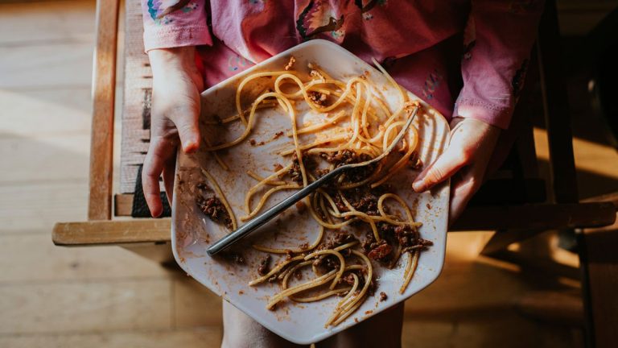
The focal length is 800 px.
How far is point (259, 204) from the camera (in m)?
0.624
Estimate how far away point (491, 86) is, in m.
0.638
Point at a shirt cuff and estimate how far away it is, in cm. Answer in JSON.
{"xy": [176, 37], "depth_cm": 64.3}
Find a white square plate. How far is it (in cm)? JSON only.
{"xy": [292, 221], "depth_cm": 62.5}
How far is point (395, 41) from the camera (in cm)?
63.8
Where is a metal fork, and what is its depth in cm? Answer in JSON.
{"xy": [301, 194], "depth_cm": 61.0}
